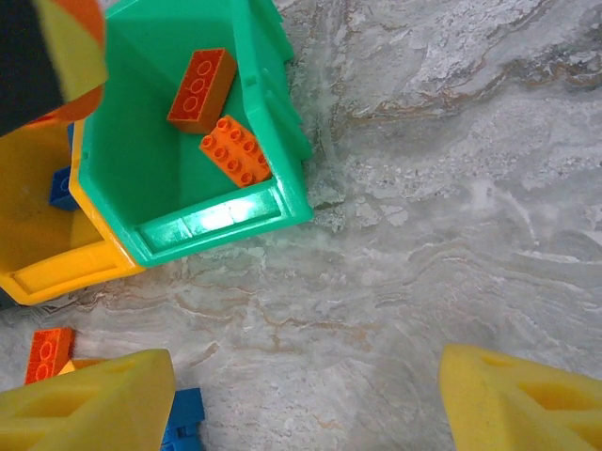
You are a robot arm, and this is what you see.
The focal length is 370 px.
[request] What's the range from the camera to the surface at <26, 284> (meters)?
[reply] 0.266 m
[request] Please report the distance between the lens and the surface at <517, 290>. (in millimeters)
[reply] 175 mm
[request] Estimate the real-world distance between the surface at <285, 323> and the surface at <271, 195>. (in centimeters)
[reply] 7.8 cm
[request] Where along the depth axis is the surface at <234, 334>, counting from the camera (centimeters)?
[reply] 23.1 cm
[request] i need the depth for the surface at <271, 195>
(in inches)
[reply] 7.9 in
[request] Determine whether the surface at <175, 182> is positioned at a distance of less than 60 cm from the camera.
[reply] Yes
